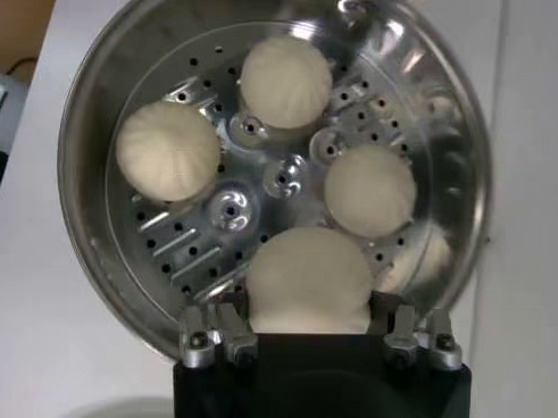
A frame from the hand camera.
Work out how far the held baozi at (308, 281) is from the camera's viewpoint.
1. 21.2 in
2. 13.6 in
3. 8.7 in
3
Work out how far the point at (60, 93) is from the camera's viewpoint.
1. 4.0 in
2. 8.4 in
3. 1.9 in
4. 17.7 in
4
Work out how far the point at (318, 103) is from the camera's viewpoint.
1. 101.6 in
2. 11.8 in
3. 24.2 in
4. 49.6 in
2
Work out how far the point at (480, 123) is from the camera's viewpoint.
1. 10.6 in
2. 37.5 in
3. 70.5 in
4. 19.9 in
1
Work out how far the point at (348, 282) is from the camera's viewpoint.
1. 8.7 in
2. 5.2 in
1
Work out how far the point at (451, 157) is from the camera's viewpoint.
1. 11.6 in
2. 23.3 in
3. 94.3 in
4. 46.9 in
1
